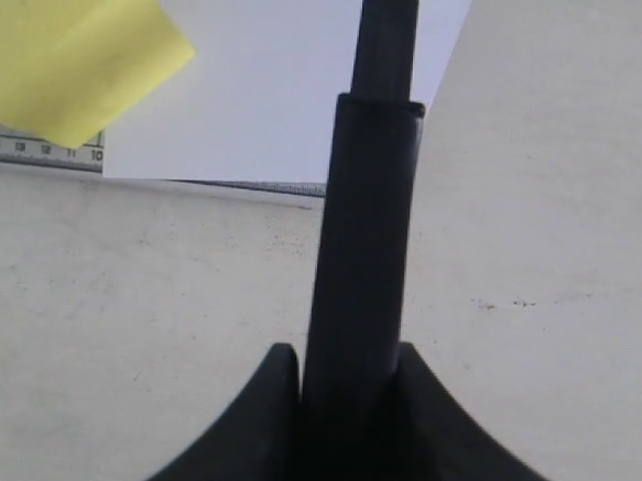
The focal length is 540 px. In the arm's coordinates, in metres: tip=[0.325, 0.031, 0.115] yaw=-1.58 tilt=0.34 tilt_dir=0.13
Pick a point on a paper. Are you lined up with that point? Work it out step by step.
Paper: pixel (74, 61)
Spot straight below the gripper: (350, 306)
Gap right in the image ≈ -0.087 m
Gap up in the image ≈ 0.085 m
Image right, in the arm's axes = (cos(yaw), sin(yaw)) = (cos(-1.58), sin(-1.58)) = (-0.009, -1.000)
Image up, in the arm's axes = (-sin(yaw), cos(yaw)) = (1.000, -0.009)
Move = gap right * image right + gap up * image up = -0.087 * (-0.009, -1.000) + 0.085 * (1.000, -0.009) = (0.086, 0.086) m
New position = tip + move = (0.325, 0.031) + (0.086, 0.086) = (0.411, 0.117) m
Length of the move = sqrt(0.086^2 + 0.086^2) = 0.122 m
Lined up (within 0.02 m)? 0.122 >= 0.02, so no
